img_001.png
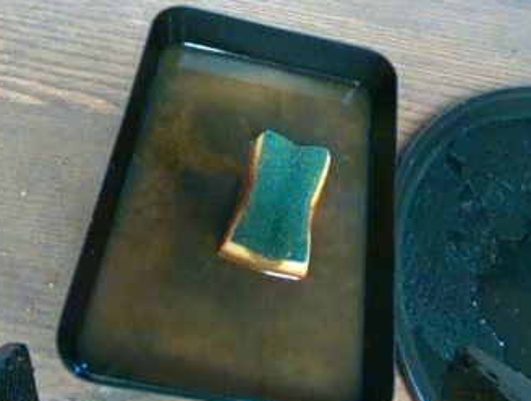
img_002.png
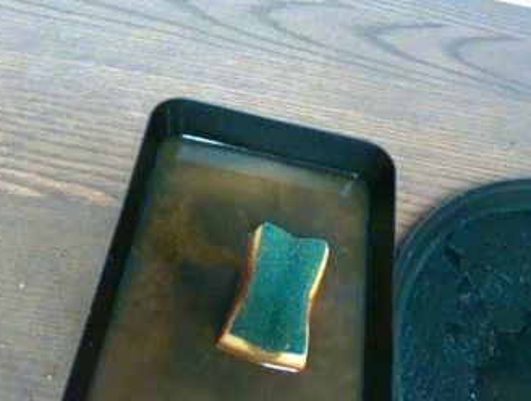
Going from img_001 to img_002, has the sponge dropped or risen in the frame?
dropped
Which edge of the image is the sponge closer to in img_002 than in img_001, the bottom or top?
bottom
